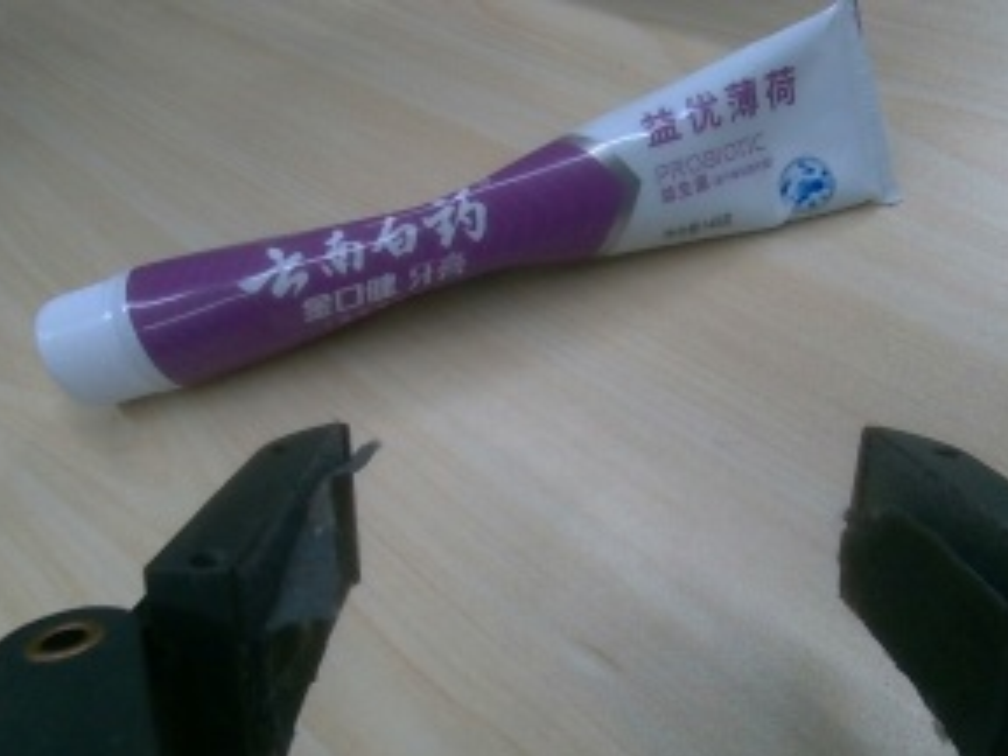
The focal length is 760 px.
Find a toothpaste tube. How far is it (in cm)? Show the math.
Location: (747, 148)
Edge pixels: (41, 317), (877, 98)
Span in pixels = sqrt((877 - 41)**2 + (317 - 98)**2) = 864 px
Real span ~ 19.4 cm
Distance = focal length * real span / span in pixels = 760 * 19.4 / 864 = 17.1 cm
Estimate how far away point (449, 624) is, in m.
0.144
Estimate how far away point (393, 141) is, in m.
0.232
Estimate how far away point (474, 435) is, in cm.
16.7
